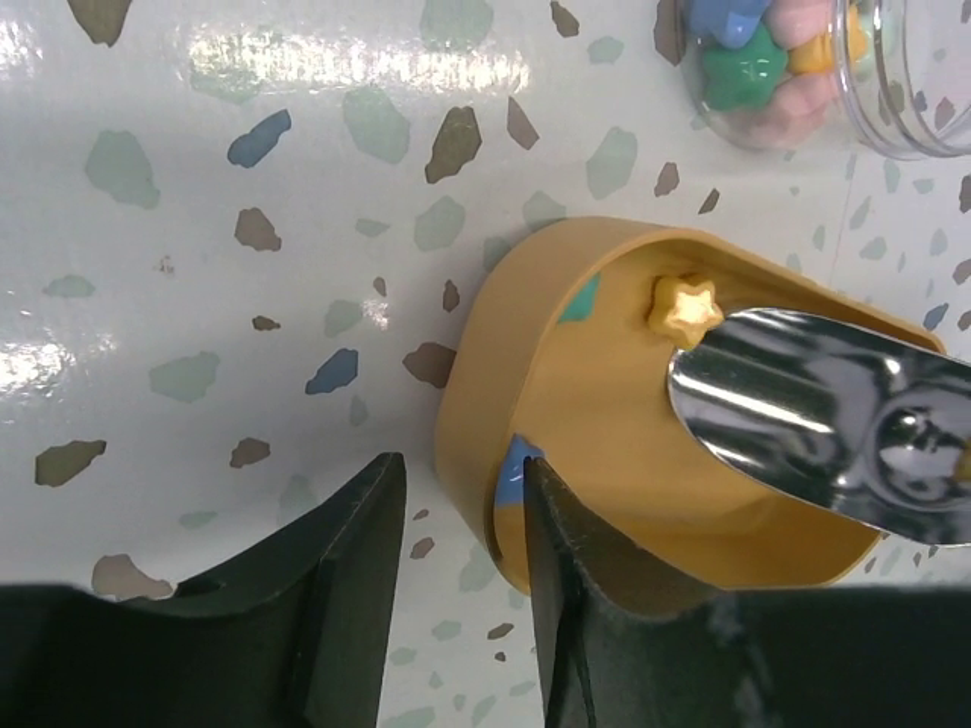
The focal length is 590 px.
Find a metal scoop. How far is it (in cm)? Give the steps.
Pixel: (841, 416)
Endpoints: (804, 499), (863, 328)
Size in pixels = √((863 − 804)² + (499 − 328)²) = 181 px
Physical size ≈ 6.2 cm
Distance = focal length × physical size / size in pixels = 590 × 6.2 / 181 = 20.2 cm
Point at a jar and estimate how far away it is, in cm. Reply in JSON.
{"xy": [783, 75], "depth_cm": 16.5}
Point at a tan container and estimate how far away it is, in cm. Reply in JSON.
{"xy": [578, 387], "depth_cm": 18.6}
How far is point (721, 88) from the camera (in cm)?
17.2
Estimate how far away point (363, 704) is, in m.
0.09
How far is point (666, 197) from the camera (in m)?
0.18
